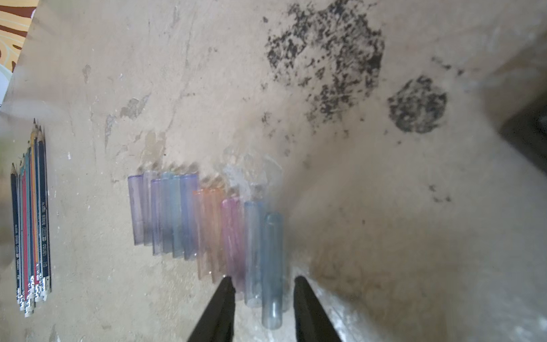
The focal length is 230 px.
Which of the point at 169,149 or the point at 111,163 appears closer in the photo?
the point at 169,149

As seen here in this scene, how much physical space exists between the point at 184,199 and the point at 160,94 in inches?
2.89

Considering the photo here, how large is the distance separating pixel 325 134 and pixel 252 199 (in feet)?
0.160

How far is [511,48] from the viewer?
74 mm

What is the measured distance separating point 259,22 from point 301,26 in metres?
0.025

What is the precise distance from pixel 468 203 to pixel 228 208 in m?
0.100

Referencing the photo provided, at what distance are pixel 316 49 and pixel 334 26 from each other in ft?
0.036

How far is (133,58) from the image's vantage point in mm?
172

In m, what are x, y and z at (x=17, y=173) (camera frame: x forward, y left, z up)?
(0.313, 0.375, -0.004)

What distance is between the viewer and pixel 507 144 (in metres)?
0.075

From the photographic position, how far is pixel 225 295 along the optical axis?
0.268 feet

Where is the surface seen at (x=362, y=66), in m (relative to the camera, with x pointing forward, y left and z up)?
(0.094, -0.037, 0.040)

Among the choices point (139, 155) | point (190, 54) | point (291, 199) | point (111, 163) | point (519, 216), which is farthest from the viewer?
point (111, 163)

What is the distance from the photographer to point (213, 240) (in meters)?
0.128

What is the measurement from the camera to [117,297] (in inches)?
7.33

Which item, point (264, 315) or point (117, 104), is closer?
point (264, 315)

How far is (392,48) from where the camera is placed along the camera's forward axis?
0.089 m

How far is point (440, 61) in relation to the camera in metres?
0.082

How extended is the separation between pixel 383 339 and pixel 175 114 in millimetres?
157

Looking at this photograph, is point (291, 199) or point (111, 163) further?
point (111, 163)

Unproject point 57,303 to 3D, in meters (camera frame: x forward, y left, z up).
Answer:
(0.247, 0.243, -0.138)

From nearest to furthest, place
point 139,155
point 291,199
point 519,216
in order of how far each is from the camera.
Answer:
point 519,216, point 291,199, point 139,155

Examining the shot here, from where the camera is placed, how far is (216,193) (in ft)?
0.418
